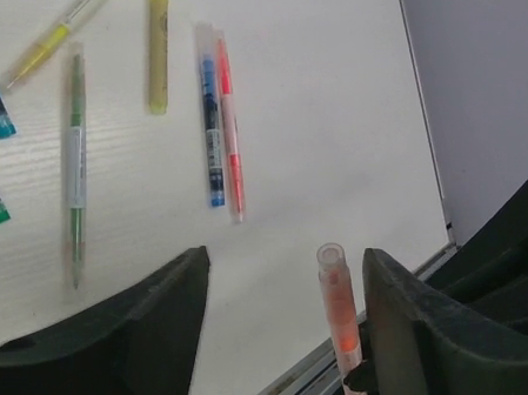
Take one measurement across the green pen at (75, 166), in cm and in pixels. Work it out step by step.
Actual span ≈ 14.7 cm
Endpoints: (75, 44), (75, 288)
Span in the image = 288 - 44 = 244 px
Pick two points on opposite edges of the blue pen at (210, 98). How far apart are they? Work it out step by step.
Actual span ≈ 14.3 cm
Endpoints: (204, 23), (220, 206)
Span in the image = √((220 - 204)² + (206 - 23)²) = 184 px
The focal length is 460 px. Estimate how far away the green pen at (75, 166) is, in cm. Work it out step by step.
Depth = focal length · actual span / span in the image = 460 · 14.7 / 244 = 27.7 cm
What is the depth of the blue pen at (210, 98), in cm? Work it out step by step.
Depth = focal length · actual span / span in the image = 460 · 14.3 / 184 = 35.8 cm
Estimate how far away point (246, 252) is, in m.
0.37
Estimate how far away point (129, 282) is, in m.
0.29
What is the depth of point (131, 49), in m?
0.31
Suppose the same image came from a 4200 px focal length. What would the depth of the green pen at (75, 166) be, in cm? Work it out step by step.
Depth = focal length · actual span / span in the image = 4200 · 14.7 / 244 = 253.0 cm
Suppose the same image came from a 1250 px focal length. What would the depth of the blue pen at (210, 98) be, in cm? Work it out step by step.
Depth = focal length · actual span / span in the image = 1250 · 14.3 / 184 = 97.1 cm
